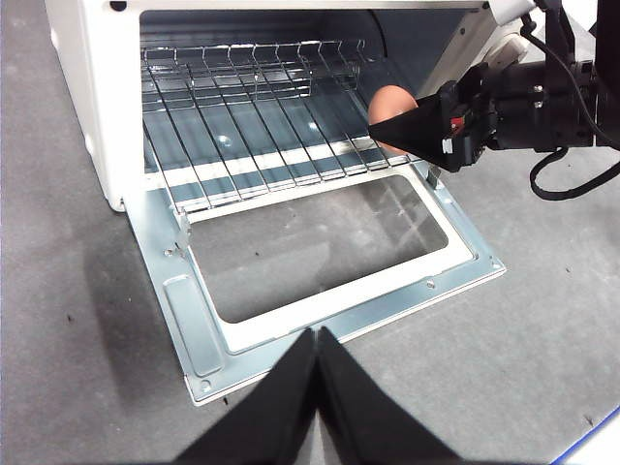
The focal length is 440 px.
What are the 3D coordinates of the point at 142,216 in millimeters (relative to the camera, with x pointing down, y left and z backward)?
(-13, 135, -341)

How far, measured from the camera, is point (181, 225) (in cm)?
33.6

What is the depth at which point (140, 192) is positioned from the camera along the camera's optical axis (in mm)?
332

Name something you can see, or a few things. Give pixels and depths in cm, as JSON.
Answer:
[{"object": "egg", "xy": [389, 102], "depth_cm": 39.4}]

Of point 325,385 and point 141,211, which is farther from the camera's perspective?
point 141,211

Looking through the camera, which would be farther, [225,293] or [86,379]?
[225,293]

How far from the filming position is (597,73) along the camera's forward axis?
0.278 meters

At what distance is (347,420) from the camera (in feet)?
0.243

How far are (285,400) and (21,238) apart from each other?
33.0 cm

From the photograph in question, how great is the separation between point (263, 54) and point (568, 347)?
1.462 feet

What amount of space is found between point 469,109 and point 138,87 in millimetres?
236

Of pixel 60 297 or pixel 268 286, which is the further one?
pixel 268 286

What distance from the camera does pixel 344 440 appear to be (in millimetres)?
73

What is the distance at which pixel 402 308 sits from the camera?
14.41 inches

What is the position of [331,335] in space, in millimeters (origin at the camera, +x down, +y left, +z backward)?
(27, -4, -115)

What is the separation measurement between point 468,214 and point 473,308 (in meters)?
0.118

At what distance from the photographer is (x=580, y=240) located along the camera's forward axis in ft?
1.741

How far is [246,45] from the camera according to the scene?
483 mm
